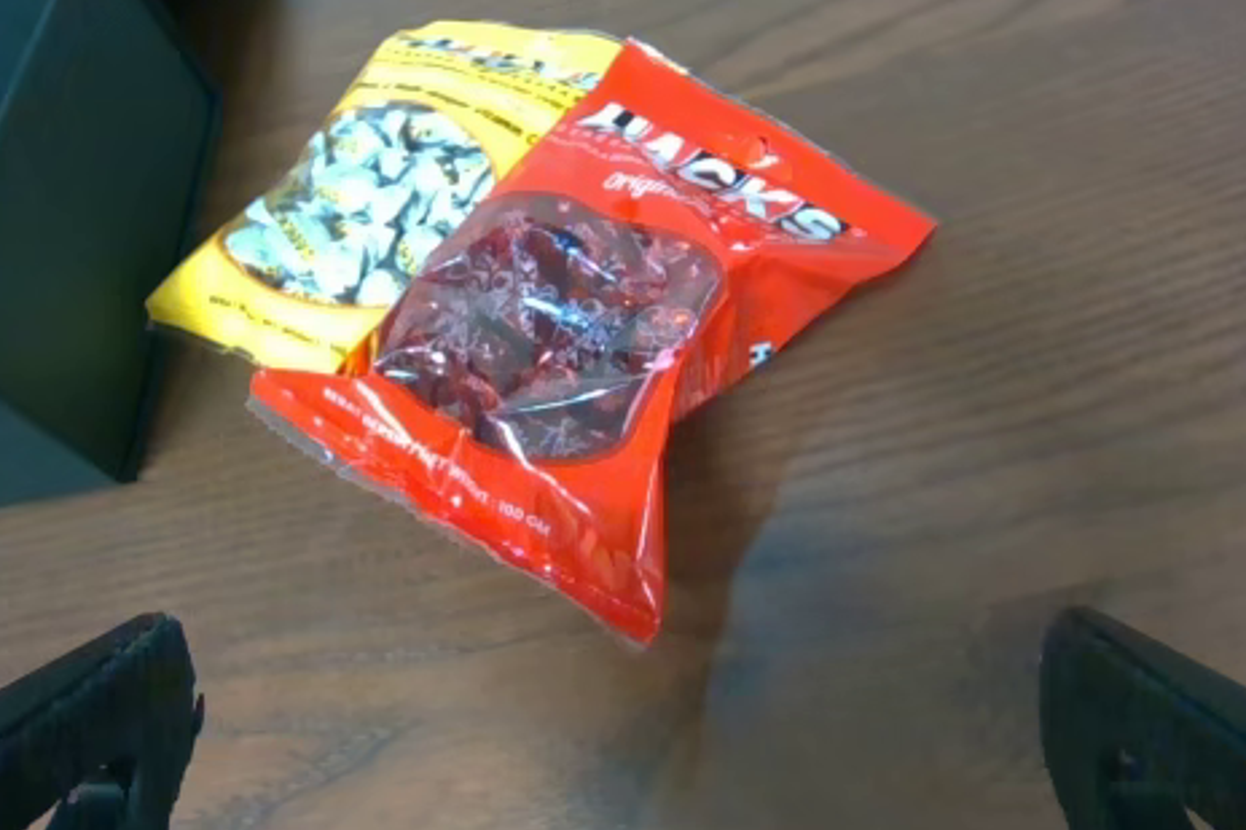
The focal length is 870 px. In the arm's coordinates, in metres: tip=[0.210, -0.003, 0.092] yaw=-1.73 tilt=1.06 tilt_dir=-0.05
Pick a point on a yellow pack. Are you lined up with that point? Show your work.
Yellow pack: at (291, 283)
Where the gripper would land if lowered vertically: (702, 818)
Offset right in the image ≈ -0.110 m
Offset up in the image ≈ 0.140 m
Image right, in the arm's axes = (cos(yaw), sin(yaw)) = (cos(-1.73), sin(-1.73)) = (-0.159, -0.987)
Image up, in the arm's axes = (-sin(yaw), cos(yaw)) = (0.987, -0.159)
Move = offset right × image right + offset up × image up = -0.110 × (-0.159, -0.987) + 0.140 × (0.987, -0.159) = (0.156, 0.086) m
Goal = tip + move = (0.210, -0.003) + (0.156, 0.086) = (0.366, 0.083) m
Length of the move = √(0.156² + 0.086²) = 0.178 m
Lined up (within 0.02 m)? 0.178 ≥ 0.02, so no
